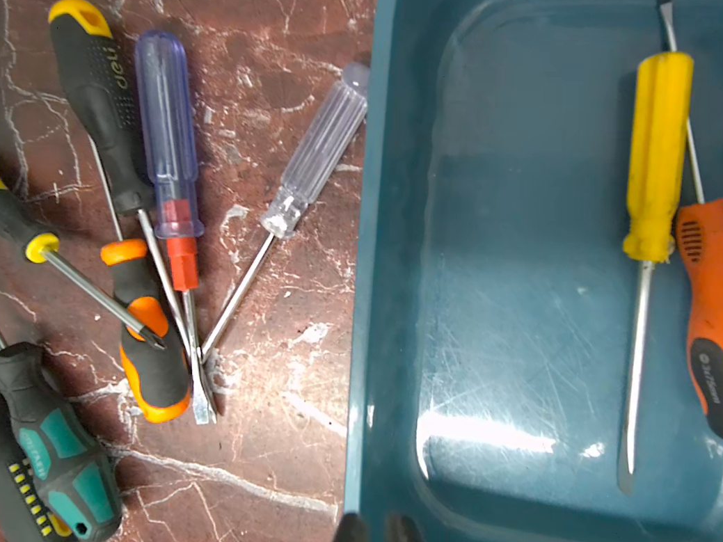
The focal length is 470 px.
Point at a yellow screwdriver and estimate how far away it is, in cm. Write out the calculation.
Pixel: (669, 69)
Edges: (624, 492), (667, 52)
Apparent size = √((667 − 624)² + (492 − 52)²) = 442 px
True size ≈ 16.2 cm
Depth = focal length × true size ÷ apparent size = 470 × 16.2 ÷ 442 = 17.2 cm
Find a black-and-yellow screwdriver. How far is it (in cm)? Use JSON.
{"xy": [93, 73], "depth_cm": 19.6}
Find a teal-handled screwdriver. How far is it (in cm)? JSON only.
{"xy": [70, 464], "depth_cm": 22.5}
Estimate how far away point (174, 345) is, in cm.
21.7
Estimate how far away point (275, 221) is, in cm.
20.1
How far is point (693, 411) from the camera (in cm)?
18.9
